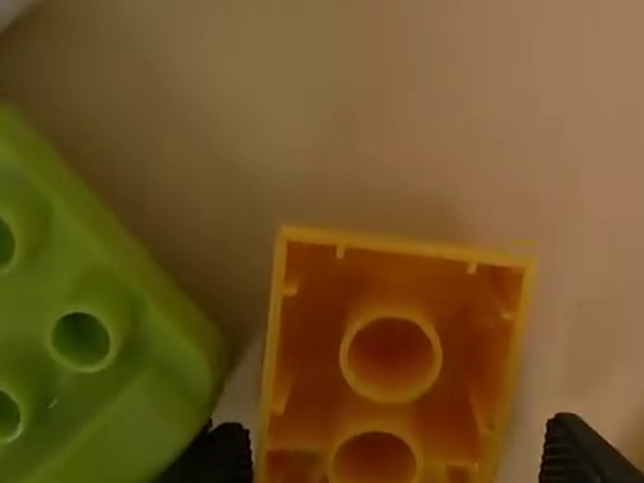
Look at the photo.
Ranking the spot at pixel 167,197 and the bright green block at 29,356 by distance from the camera, which comes out farther? Of the spot at pixel 167,197 and the bright green block at 29,356, the one with the larger depth is the spot at pixel 167,197.
Ranking the spot at pixel 259,369 and the spot at pixel 441,336 by distance from the camera, which comes out farther? Of the spot at pixel 259,369 and the spot at pixel 441,336, the one with the larger depth is the spot at pixel 259,369.
Ranking the spot at pixel 37,104 and the spot at pixel 512,319 by distance from the camera, which comes out farther? Of the spot at pixel 37,104 and the spot at pixel 512,319, the one with the larger depth is the spot at pixel 37,104.
is the spot at pixel 391,44 further away than 180 mm from cam
True or false? false
Could you check if the spot at pixel 554,37 is closer to the camera than 200 mm? True or false? true
distance from the bright green block at 29,356 to the spot at pixel 37,104 in millimetres? Straight-line distance, the bright green block at 29,356 to the spot at pixel 37,104: 40 mm.
